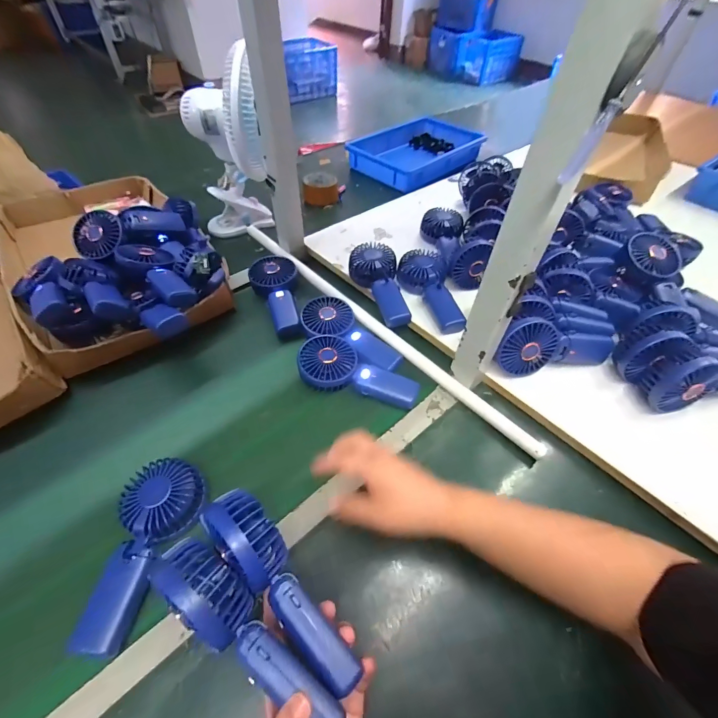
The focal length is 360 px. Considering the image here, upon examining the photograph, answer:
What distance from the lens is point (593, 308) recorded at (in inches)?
22.14

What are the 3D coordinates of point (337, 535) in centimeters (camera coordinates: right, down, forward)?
(-2.4, 19.7, 39.7)

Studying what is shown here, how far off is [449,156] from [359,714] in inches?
44.03

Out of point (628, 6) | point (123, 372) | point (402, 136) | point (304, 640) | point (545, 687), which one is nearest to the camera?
point (628, 6)

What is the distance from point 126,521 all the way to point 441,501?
0.331 metres

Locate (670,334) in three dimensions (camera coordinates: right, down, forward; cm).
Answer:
(41.1, -3.2, 47.1)

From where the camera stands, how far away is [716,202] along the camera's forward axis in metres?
0.871

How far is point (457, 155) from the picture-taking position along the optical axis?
994 millimetres

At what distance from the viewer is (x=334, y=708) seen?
252 millimetres

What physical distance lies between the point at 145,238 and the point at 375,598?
2.165 feet

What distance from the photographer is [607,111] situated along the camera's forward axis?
237 millimetres

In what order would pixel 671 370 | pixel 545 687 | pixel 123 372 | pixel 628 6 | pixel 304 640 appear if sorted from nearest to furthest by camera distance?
pixel 628 6
pixel 304 640
pixel 545 687
pixel 671 370
pixel 123 372

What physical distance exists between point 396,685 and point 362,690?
62mm

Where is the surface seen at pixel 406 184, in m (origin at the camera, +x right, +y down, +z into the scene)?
(0.122, -0.446, 0.914)

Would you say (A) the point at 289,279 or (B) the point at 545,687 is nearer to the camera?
(B) the point at 545,687

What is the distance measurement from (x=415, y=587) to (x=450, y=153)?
3.379ft

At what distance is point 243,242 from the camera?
0.767 m

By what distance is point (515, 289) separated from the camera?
37.3cm

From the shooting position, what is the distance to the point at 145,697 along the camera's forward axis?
0.308m

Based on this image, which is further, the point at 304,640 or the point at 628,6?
the point at 304,640

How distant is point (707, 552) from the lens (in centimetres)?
39.7

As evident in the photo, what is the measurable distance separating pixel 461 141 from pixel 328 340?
0.909m

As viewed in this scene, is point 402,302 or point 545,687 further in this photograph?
point 402,302
